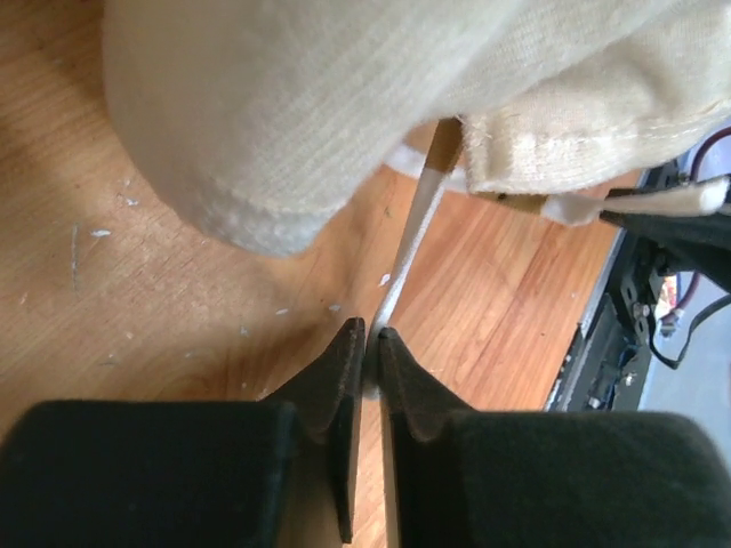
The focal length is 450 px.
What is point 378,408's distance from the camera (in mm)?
166

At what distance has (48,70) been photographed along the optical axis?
3.92 inches

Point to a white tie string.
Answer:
(411,234)

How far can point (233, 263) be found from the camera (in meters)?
0.129

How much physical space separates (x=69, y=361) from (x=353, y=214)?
9.6cm

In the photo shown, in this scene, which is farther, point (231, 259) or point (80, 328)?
point (231, 259)

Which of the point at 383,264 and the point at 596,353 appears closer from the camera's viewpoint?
the point at 383,264

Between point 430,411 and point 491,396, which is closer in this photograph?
point 430,411

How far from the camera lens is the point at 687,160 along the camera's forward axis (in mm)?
452

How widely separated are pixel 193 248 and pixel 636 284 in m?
0.338

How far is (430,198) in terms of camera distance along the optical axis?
0.134m

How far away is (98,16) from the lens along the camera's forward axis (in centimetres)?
10.7

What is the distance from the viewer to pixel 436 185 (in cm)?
13.2

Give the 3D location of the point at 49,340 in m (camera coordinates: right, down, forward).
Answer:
(-0.072, 0.014, 0.099)

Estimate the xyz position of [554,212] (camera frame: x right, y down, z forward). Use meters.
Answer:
(0.068, -0.024, 0.167)

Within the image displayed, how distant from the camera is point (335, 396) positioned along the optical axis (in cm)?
8.6

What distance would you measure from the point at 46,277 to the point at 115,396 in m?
0.032

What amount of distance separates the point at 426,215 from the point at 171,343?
8.1 centimetres
